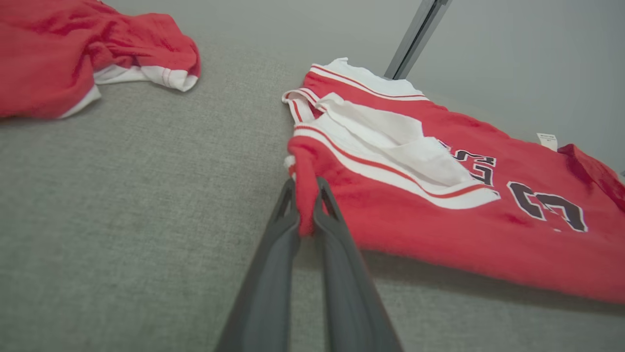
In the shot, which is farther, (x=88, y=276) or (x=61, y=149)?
(x=61, y=149)

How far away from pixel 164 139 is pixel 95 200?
5.5 centimetres

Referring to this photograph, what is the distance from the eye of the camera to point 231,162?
16.4 cm

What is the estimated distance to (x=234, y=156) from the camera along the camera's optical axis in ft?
0.551

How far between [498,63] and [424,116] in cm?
58.2

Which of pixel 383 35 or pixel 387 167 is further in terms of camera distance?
pixel 383 35

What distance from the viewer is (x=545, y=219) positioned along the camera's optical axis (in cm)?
18.4

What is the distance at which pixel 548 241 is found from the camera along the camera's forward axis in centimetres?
15.1

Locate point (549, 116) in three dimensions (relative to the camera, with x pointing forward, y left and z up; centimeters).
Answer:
(73.6, -75.9, 17.6)

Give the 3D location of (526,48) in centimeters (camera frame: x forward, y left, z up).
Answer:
(60.7, -56.6, 32.5)

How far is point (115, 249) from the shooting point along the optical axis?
0.374 feet

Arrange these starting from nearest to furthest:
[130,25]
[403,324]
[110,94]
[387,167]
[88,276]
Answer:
[88,276], [403,324], [387,167], [110,94], [130,25]

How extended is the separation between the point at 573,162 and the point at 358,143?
31.0 centimetres

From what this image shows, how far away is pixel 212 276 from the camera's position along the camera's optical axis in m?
0.118

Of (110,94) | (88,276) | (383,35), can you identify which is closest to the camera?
(88,276)

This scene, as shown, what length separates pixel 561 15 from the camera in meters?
0.545

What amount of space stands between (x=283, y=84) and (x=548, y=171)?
1.029ft

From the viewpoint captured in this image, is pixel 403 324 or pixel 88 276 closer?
pixel 88 276

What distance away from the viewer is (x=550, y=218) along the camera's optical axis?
18.7 centimetres

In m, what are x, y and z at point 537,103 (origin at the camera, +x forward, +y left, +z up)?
(0.711, -0.694, 0.207)

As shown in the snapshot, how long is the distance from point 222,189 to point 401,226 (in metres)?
0.107

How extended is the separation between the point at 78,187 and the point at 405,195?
0.183 meters

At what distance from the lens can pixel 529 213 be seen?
0.182 metres
